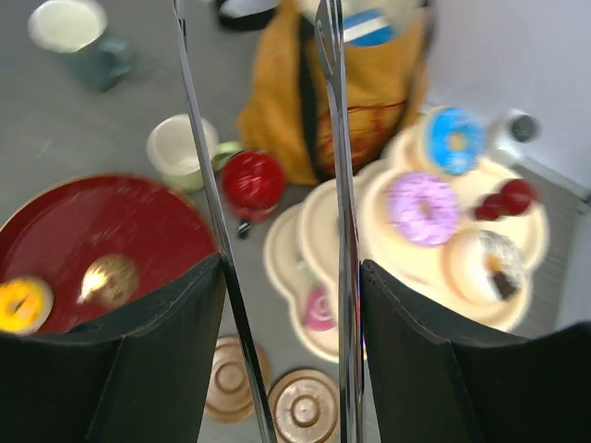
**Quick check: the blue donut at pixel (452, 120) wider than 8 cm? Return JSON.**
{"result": false}

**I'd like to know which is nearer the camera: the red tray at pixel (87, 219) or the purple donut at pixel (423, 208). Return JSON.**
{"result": "purple donut"}

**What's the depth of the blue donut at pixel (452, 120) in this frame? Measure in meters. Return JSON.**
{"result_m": 0.322}

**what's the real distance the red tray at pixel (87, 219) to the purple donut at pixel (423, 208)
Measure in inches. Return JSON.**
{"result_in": 17.9}

